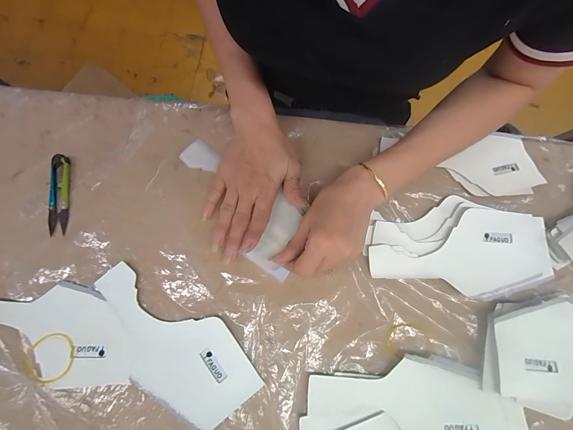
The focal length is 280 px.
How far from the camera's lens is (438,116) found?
0.30m

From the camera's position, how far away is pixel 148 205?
32.8cm

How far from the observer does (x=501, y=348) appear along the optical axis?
0.28 m

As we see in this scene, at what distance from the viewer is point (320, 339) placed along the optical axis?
11.57 inches

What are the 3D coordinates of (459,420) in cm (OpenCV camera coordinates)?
(16.7, 19.7, 26.9)

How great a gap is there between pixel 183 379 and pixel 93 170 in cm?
26.1

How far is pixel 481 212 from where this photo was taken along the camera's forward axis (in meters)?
0.32

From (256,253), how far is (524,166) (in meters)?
0.36

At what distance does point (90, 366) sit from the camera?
0.907ft

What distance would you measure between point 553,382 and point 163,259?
41.5cm

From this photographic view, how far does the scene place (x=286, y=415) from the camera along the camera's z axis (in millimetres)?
267

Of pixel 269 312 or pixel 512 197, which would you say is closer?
pixel 269 312

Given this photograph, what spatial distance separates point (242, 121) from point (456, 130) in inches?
9.07

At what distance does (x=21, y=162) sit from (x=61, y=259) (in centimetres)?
13.6

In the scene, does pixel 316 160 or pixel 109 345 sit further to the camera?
pixel 316 160

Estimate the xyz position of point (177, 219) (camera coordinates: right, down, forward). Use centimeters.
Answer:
(-12.7, 0.5, 32.5)

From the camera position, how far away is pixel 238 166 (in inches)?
12.60

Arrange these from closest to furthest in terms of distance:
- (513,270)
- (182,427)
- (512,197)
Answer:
(182,427)
(513,270)
(512,197)

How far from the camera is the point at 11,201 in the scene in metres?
0.32

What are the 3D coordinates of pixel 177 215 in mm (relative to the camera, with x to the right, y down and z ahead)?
(-128, 1, 327)

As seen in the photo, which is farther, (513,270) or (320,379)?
(513,270)

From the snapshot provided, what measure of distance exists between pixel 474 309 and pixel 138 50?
1591 mm

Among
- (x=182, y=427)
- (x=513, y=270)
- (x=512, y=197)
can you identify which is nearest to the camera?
(x=182, y=427)
